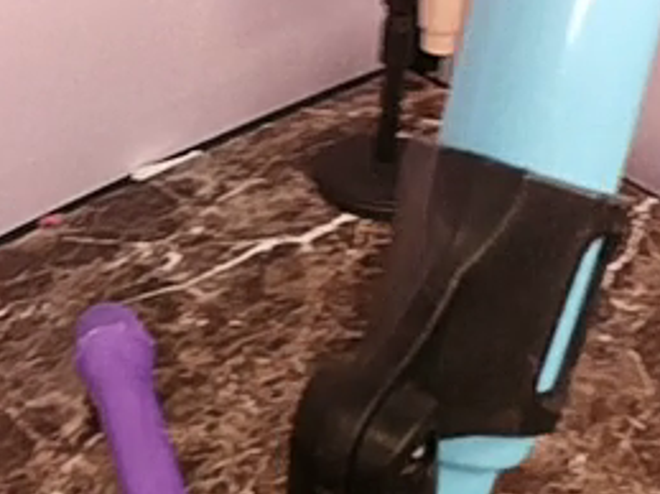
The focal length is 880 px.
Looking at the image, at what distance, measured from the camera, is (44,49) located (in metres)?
0.609

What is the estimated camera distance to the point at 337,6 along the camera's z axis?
817 millimetres

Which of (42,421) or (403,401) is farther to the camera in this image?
(42,421)

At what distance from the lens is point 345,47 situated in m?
0.851

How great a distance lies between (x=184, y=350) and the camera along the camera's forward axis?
1.799ft

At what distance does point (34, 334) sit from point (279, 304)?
0.541 feet

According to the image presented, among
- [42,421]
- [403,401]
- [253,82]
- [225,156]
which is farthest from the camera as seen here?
[253,82]

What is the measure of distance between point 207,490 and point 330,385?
359 mm

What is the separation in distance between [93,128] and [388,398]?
59.4 cm

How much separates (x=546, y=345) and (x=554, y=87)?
4.1 cm

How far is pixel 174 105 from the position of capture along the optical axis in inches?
28.59

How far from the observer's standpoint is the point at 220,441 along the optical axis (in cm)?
49.0

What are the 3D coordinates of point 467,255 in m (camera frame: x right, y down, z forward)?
(0.021, 0.001, 0.130)

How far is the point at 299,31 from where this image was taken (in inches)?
31.33

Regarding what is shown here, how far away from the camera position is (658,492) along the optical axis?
0.479 metres

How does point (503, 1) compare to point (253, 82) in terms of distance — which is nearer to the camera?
point (503, 1)

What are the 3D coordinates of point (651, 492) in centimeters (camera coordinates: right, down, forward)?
(19.1, 14.0, 47.8)

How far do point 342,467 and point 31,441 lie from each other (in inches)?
15.94

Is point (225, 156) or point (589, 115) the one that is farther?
point (225, 156)

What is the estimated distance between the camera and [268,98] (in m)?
0.807

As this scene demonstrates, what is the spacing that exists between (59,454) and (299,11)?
1.545ft

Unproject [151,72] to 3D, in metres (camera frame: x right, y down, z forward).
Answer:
(-0.143, -0.143, 0.693)

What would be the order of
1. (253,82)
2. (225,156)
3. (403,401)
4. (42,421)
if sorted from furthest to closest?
(253,82) > (225,156) > (42,421) > (403,401)
